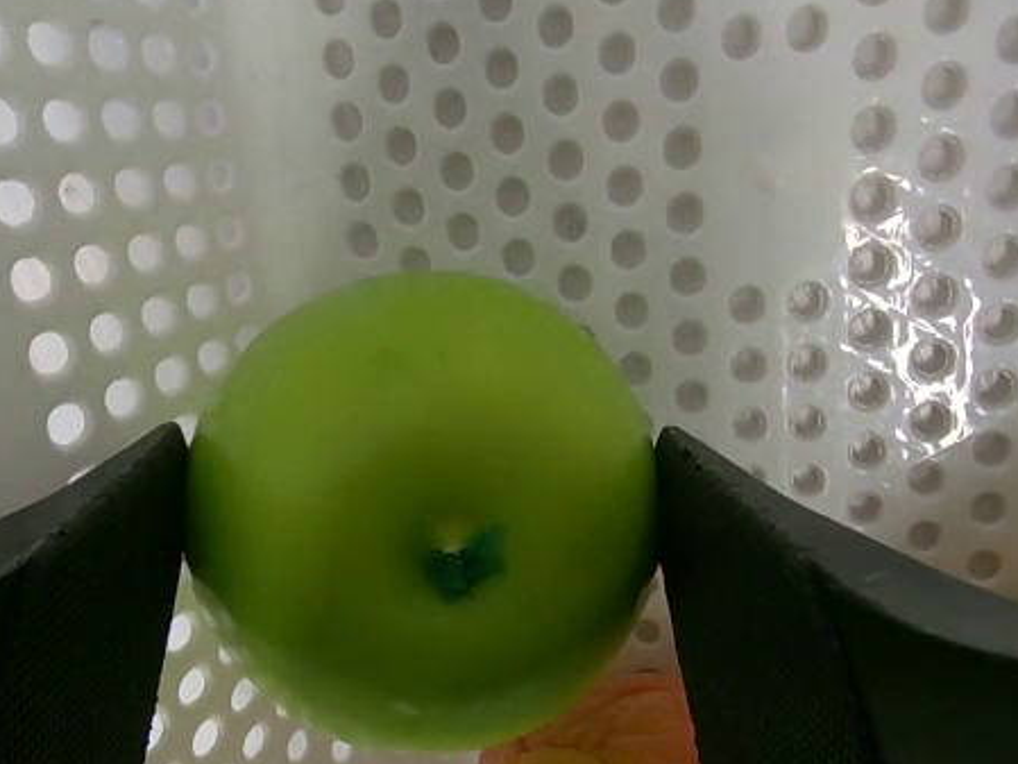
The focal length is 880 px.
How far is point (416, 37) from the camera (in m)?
0.172
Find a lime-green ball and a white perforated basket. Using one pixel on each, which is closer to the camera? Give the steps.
Lime-green ball: at (425, 515), depth: about 11.4 cm
White perforated basket: at (864, 116), depth: about 15.3 cm
Compare the depths: 11.4 < 15.3
Closer to the camera: lime-green ball
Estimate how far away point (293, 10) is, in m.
0.178
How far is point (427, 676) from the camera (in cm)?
11.5
